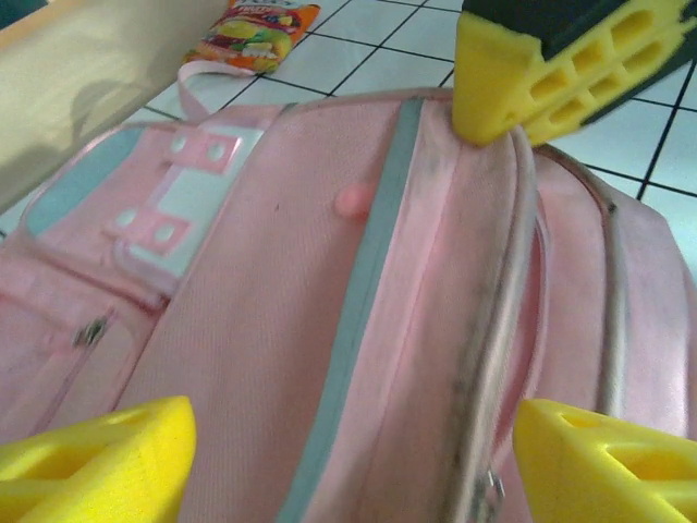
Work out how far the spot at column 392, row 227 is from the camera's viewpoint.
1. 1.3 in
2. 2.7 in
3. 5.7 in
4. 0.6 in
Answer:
3
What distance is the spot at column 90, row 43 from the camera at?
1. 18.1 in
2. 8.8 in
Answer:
1
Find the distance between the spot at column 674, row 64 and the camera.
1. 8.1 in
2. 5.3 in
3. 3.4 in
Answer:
2
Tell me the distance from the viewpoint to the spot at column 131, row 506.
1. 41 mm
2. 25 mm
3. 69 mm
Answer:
3
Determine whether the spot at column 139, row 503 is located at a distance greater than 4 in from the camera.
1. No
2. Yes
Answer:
1
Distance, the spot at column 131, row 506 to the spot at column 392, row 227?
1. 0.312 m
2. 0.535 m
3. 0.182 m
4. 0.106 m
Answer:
4
